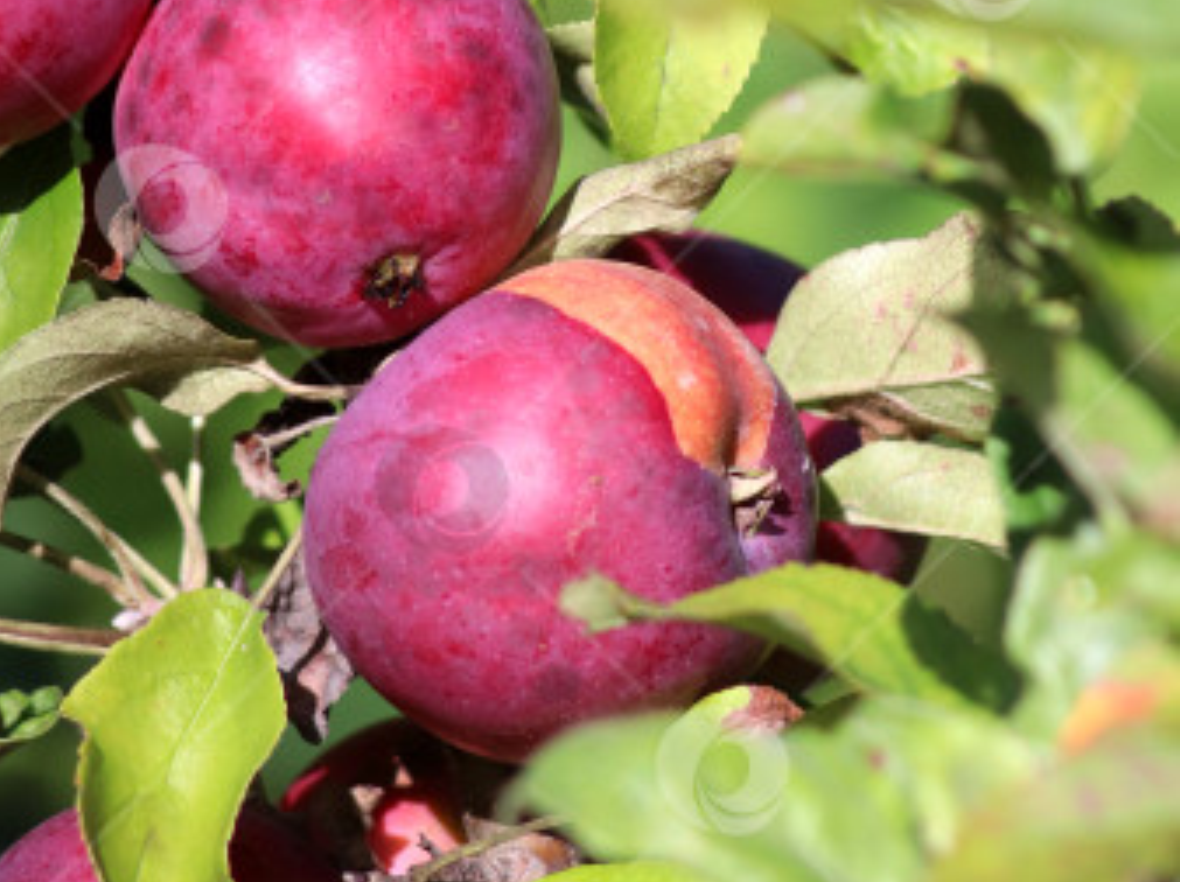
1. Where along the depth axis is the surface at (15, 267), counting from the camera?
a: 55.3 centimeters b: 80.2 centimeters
a: 55.3 centimeters
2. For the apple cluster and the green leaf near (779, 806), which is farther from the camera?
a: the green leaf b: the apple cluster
b: the apple cluster
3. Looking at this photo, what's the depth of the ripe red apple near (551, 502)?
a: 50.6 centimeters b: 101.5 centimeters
a: 50.6 centimeters
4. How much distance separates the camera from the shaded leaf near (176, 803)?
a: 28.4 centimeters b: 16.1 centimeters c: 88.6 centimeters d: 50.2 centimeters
d: 50.2 centimeters
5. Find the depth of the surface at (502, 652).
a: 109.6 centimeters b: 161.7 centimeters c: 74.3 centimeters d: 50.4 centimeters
d: 50.4 centimeters
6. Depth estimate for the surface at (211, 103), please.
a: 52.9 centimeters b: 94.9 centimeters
a: 52.9 centimeters
